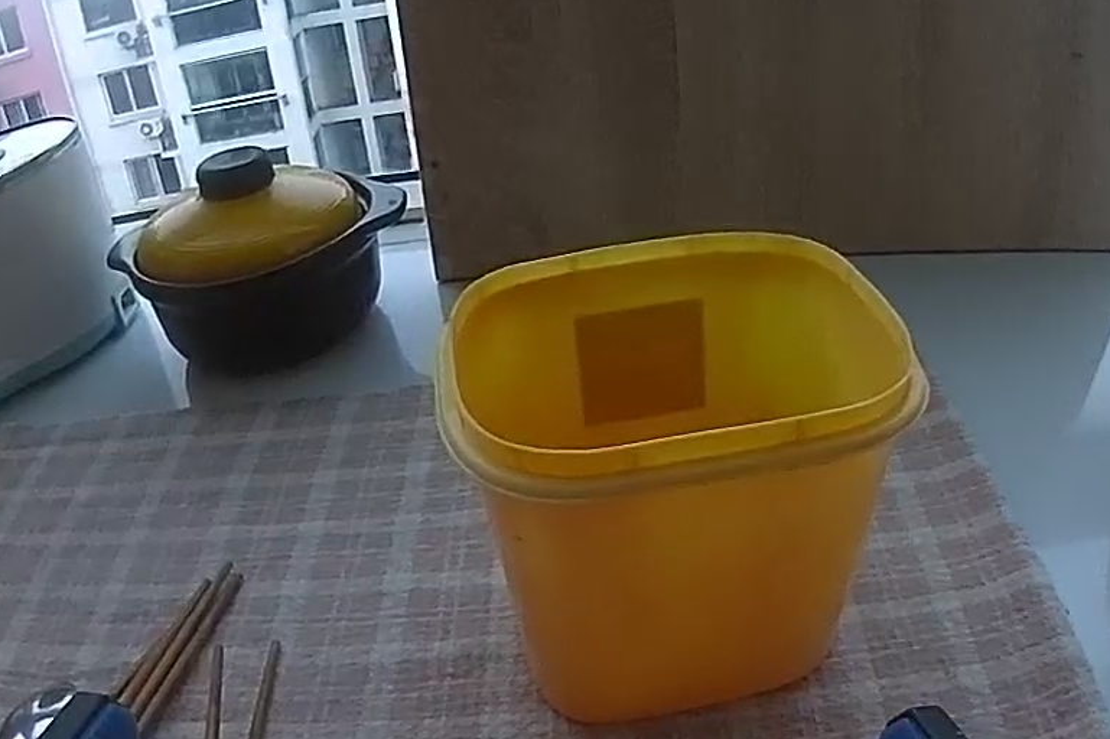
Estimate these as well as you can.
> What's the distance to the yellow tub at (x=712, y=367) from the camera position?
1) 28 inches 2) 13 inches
2
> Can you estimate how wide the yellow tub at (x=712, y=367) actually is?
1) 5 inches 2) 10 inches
1
